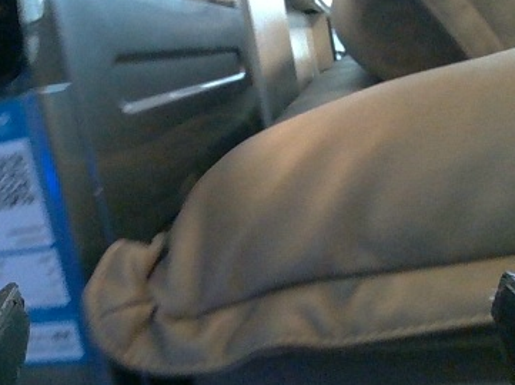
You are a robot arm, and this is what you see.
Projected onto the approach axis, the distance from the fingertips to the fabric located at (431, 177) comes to thirteen centimetres.
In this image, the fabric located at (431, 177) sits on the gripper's right.
